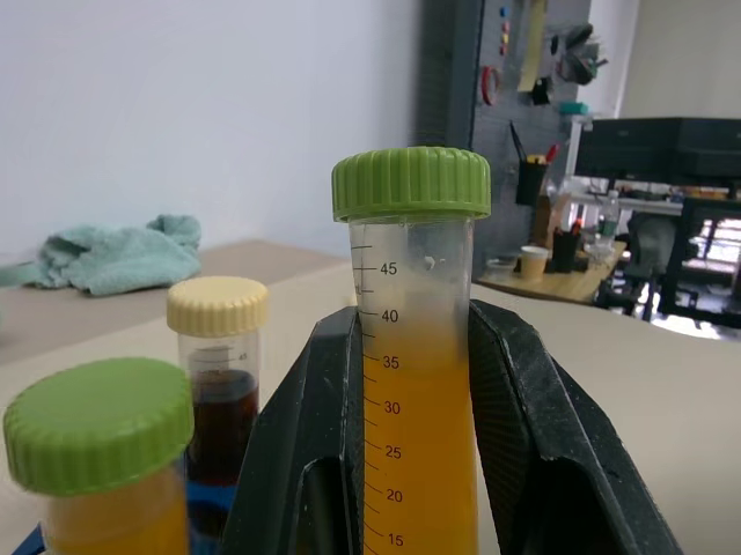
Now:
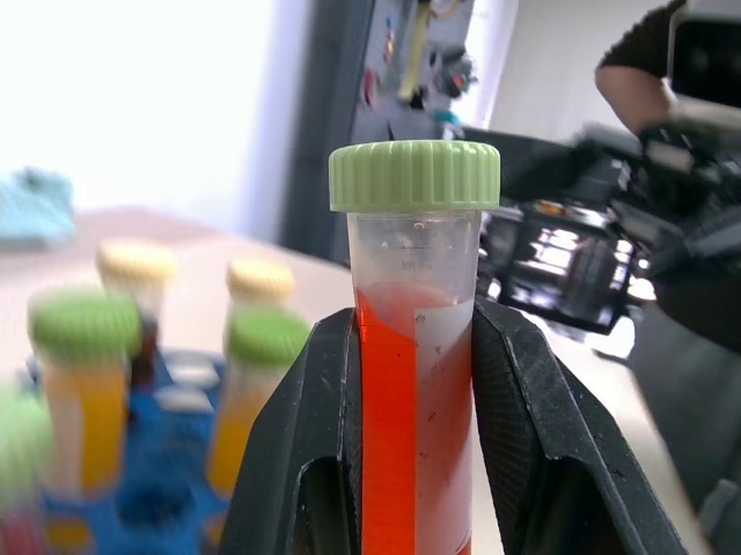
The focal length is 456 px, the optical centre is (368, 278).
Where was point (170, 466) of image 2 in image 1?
out of view
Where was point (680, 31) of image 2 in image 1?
out of view
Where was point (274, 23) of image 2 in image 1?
[382, 34]
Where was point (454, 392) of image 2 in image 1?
on the gripper
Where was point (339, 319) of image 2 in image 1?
on the gripper
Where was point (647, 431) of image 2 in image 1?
out of view
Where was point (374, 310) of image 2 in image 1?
moved
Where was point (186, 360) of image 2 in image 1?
hidden
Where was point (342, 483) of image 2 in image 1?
on the gripper
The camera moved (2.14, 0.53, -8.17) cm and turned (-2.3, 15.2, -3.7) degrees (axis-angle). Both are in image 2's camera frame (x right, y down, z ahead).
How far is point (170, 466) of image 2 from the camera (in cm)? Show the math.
Match in image 1: out of view, so can't triangulate
Depth: about 19.4 cm
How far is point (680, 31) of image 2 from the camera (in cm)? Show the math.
Match in image 1: out of view, so can't triangulate
Depth: about 19.2 cm
